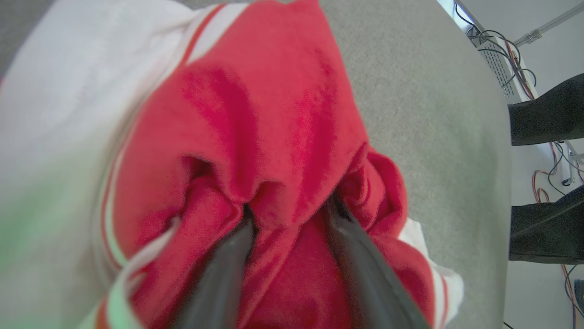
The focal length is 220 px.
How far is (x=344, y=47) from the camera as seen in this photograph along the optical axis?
0.152m

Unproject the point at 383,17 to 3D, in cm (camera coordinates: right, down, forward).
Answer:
(7.4, -11.1, 17.7)

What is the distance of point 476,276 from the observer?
6.53 inches

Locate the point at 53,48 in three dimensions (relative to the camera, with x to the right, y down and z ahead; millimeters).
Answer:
(-101, -47, 91)

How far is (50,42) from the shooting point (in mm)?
91

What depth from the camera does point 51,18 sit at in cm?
9.4

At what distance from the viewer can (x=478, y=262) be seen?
0.559 feet

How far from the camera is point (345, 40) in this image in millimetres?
154

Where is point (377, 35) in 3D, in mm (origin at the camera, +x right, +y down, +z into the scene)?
(66, -93, 170)

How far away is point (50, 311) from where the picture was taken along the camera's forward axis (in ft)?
0.237

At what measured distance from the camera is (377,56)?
0.542 ft

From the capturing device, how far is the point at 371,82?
0.157 m
